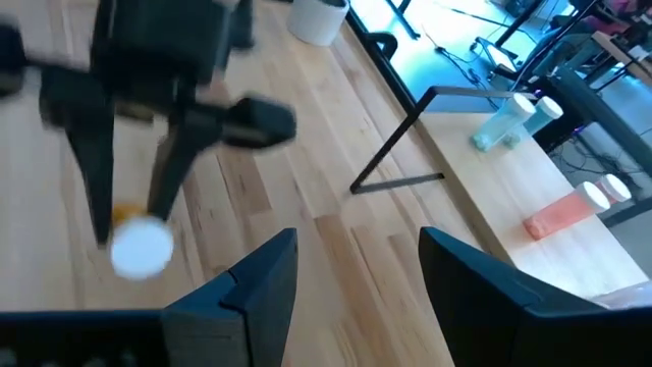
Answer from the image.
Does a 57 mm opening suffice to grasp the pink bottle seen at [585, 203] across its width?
Yes.
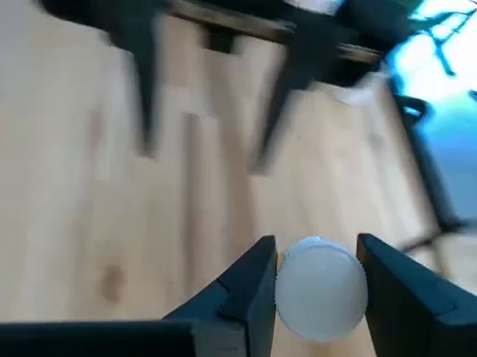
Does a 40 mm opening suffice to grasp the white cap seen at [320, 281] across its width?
Yes.
